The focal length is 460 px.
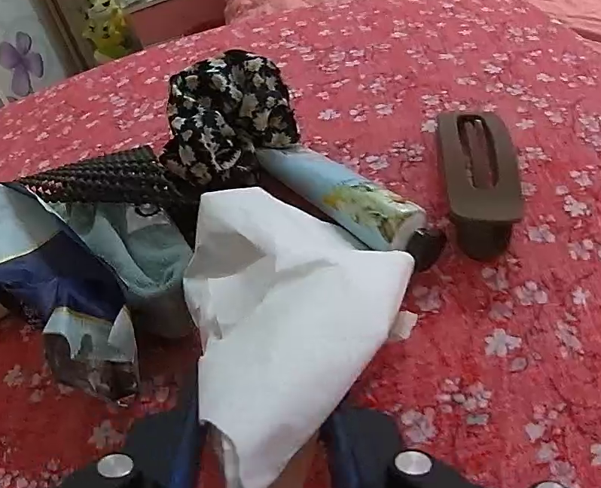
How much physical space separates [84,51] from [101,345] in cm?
232.8

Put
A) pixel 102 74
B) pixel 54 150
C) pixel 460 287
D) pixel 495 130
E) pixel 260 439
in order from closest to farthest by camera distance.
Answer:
pixel 260 439
pixel 460 287
pixel 495 130
pixel 54 150
pixel 102 74

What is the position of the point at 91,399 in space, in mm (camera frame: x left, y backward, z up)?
(79, -156, -59)

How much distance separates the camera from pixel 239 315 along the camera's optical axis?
11.0 centimetres

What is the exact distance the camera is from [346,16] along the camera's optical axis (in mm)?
365

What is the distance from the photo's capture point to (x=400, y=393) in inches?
5.55

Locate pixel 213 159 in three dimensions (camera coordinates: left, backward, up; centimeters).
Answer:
(3.5, -18.7, 3.5)

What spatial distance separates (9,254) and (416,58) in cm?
26.7

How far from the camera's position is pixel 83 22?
1.833 meters

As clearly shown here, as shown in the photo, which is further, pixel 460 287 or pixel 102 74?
pixel 102 74

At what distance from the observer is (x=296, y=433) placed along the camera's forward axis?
86 mm

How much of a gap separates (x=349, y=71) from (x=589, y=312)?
0.698 feet

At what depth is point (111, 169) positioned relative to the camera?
19.2 cm

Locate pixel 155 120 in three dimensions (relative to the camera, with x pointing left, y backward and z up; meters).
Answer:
(0.096, -0.293, 0.084)

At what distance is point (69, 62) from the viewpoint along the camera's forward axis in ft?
6.316

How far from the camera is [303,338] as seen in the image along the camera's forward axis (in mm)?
95

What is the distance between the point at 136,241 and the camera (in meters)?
0.173

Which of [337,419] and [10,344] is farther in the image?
[10,344]

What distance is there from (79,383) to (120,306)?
30 millimetres

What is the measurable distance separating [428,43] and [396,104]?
0.294 ft

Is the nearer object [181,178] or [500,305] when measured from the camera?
[500,305]

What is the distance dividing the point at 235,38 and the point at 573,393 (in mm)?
363

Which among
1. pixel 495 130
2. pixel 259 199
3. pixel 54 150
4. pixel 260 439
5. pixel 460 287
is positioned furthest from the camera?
pixel 54 150
